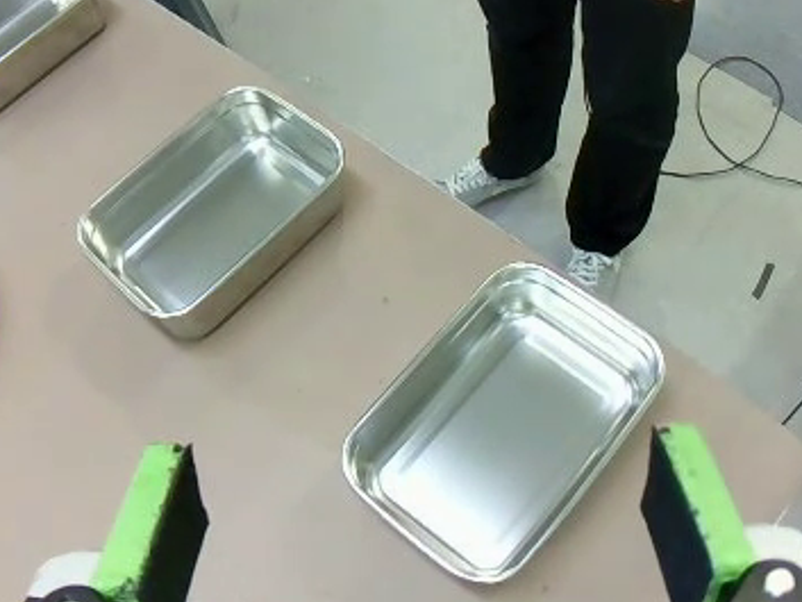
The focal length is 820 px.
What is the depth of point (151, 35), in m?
0.751
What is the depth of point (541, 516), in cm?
47.9
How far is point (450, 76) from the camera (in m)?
1.910
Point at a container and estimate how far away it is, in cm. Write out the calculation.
Position in the image: (482, 446)
Opposite edges: (408, 536), (597, 303)
Apparent span = √((597 - 408)² + (536 - 303)²) = 300 px
Real span ≈ 18.4 cm
Distance from the camera = focal length × real span / apparent span = 820 × 18.4 / 300 = 50.3 cm
